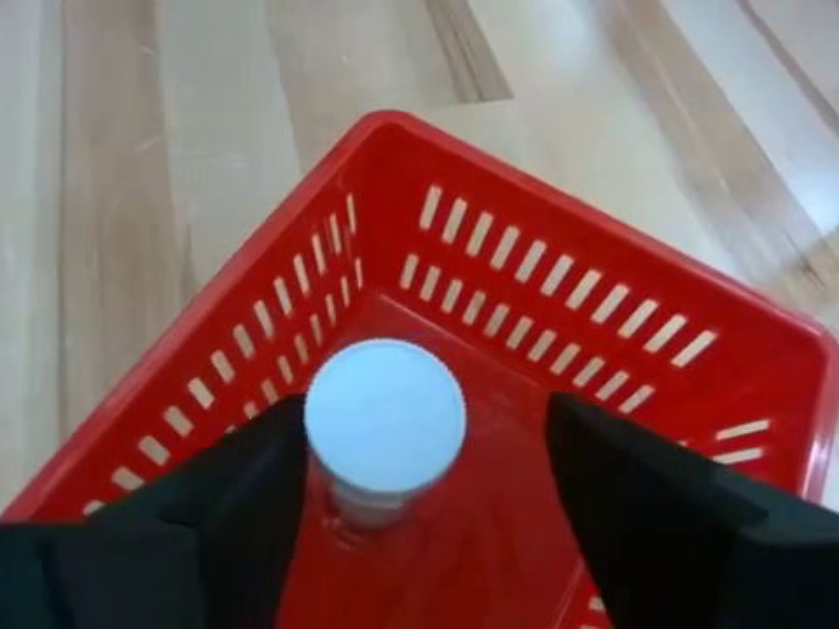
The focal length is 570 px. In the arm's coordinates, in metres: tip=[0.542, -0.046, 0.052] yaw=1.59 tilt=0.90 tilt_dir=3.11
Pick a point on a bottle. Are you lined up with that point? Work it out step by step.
Bottle: pixel (383, 420)
Going straight down, the gripper lands at: (434, 419)
Offset right in the image ≈ -0.011 m
Offset up in the image ≈ -0.003 m
Image right, in the arm's axes = (cos(yaw), sin(yaw)) = (cos(1.59), sin(1.59)) = (-0.019, 1.000)
Image up, in the arm's axes = (-sin(yaw), cos(yaw)) = (-1.000, -0.019)
Move = offset right × image right + offset up × image up = -0.011 × (-0.019, 1.000) + (-0.003) × (-1.000, -0.019) = (0.003, -0.011) m
Target = tip + move = (0.542, -0.046) + (0.003, -0.011) = (0.545, -0.057) m
Distance to move = √(0.003² + (-0.011)²) = 0.011 m
Lined up (within 0.02 m)? 0.011 < 0.02, so yes
